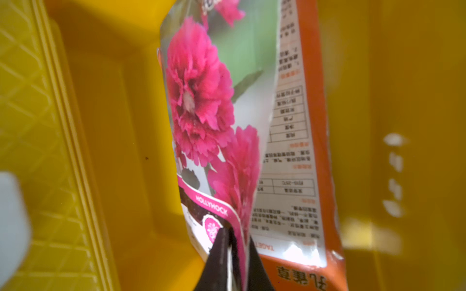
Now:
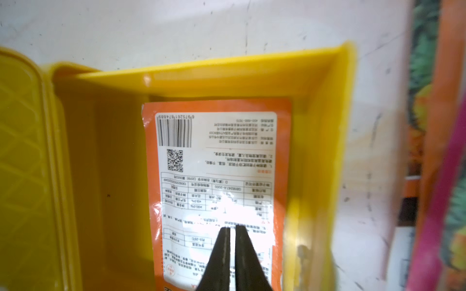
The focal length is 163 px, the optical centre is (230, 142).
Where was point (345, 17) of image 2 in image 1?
out of view
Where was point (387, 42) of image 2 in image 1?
out of view
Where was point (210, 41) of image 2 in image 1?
out of view
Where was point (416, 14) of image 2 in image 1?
out of view
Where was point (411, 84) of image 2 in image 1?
out of view
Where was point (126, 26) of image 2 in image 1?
out of view
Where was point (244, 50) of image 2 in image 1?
out of view
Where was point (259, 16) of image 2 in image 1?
out of view
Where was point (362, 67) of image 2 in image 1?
out of view
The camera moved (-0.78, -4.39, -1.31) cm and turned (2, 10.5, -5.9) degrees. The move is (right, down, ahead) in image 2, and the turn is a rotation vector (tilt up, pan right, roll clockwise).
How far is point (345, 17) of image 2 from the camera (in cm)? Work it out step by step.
Same point in image 1: out of view, so can't triangulate
Depth: about 9.3 cm
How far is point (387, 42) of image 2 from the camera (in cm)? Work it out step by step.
Same point in image 1: out of view, so can't triangulate
Depth: about 8.8 cm
